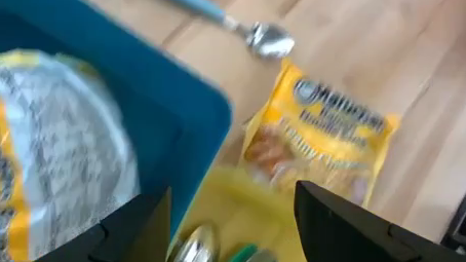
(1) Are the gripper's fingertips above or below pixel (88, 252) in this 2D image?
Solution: Above.
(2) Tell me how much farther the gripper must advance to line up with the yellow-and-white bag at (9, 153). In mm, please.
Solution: About 34 millimeters.
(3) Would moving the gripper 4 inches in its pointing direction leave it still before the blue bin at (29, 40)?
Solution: Yes.
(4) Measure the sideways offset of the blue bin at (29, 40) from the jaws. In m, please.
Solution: Left by 0.136 meters.
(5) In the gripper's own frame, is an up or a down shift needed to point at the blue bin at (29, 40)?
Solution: Up.
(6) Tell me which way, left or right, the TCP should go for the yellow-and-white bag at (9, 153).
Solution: Left.
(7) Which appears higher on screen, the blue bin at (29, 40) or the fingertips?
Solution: The blue bin at (29, 40).
